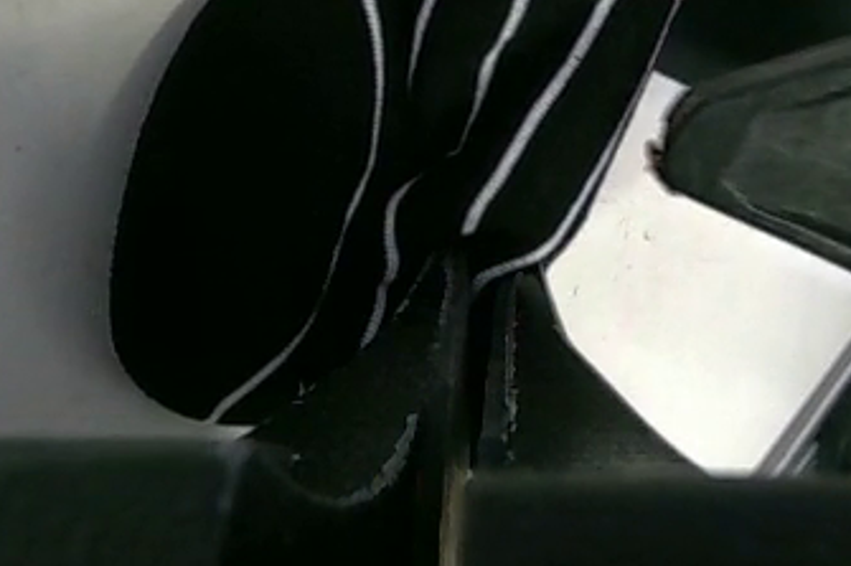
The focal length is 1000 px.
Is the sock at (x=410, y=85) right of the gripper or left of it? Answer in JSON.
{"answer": "left"}

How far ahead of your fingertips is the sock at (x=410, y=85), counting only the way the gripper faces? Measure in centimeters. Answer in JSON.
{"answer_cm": 1.5}

